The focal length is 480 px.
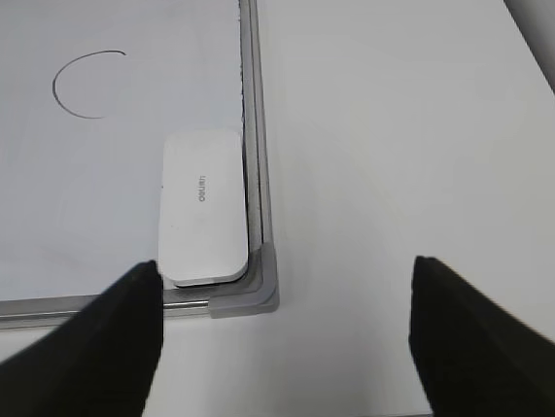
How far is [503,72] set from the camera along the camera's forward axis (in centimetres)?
45.4

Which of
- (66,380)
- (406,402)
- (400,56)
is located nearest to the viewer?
(66,380)

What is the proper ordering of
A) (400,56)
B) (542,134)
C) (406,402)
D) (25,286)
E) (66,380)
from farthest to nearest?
(400,56), (542,134), (25,286), (406,402), (66,380)

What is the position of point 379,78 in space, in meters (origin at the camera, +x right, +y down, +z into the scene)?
(0.098, -0.126, 0.454)

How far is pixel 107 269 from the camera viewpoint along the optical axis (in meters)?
0.345

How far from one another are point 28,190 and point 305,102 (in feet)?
0.801

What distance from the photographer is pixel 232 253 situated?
0.319 meters

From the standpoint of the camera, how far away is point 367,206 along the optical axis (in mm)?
374

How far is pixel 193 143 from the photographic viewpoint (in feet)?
1.242

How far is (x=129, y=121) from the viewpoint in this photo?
424 millimetres

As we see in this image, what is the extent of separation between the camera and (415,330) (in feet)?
0.379

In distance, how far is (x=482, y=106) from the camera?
42.9 cm

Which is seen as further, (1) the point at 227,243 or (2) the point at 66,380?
(1) the point at 227,243

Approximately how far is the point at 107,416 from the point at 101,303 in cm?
2.1

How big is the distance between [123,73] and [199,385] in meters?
0.301

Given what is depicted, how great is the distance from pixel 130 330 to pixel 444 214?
314mm

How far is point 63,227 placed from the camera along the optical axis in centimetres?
36.5

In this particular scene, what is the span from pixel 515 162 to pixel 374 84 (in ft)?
0.473

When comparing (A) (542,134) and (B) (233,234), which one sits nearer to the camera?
(B) (233,234)

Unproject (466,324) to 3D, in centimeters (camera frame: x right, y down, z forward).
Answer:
(3.4, 2.1, 8.8)

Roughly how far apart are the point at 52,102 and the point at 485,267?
0.393 m

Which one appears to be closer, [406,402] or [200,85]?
[406,402]

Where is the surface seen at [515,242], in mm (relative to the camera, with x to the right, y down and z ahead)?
(177, 25, 353)
